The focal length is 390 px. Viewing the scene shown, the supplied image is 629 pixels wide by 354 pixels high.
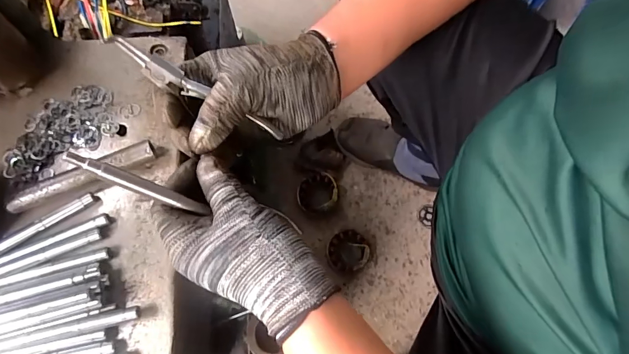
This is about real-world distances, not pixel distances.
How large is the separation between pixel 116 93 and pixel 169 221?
0.217 metres

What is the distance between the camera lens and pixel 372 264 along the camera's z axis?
787mm

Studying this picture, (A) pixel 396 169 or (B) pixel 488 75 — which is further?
(A) pixel 396 169

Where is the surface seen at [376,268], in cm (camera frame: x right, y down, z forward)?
(12.5, 18.4, 78.9)

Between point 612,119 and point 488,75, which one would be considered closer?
point 612,119

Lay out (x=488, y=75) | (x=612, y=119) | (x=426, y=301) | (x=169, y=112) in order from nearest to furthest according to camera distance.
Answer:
(x=612, y=119)
(x=169, y=112)
(x=488, y=75)
(x=426, y=301)

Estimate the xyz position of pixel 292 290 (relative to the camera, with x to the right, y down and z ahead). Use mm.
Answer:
(-15, 75, 257)

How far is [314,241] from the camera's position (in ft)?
2.635

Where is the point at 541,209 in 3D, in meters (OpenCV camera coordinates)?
(0.177, 0.026, 0.305)

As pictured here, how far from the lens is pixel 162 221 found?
0.286 meters

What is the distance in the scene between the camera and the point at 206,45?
2.214ft

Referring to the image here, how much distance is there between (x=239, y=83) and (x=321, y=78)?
0.230 feet

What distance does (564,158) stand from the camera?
0.291m

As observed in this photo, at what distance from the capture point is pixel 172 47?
0.447 meters

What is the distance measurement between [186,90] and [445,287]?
0.345m

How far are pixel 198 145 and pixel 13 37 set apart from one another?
276 millimetres

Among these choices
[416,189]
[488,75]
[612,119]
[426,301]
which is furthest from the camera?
[416,189]

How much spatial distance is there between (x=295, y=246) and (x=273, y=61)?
0.138 meters

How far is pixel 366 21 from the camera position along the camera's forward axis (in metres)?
0.320

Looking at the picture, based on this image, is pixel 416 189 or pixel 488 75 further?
pixel 416 189

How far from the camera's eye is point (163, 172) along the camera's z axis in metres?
0.397

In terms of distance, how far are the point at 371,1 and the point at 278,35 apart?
2.303 feet

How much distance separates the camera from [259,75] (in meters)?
0.286
